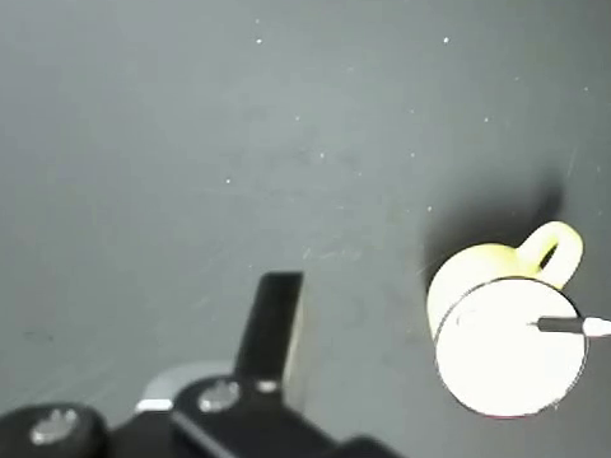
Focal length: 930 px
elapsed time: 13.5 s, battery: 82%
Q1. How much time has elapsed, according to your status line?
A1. 13.5 s

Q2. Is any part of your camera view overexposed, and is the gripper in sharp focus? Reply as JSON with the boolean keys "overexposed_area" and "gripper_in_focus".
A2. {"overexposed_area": true, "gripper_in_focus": false}

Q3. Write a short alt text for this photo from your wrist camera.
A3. A yellow mug with a pen-like object in it sits on a dark grey surface near a black gripper.

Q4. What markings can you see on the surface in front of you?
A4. It is dotted with small white specks and has some faint scratches.

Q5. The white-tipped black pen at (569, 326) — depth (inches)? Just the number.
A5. 22.2

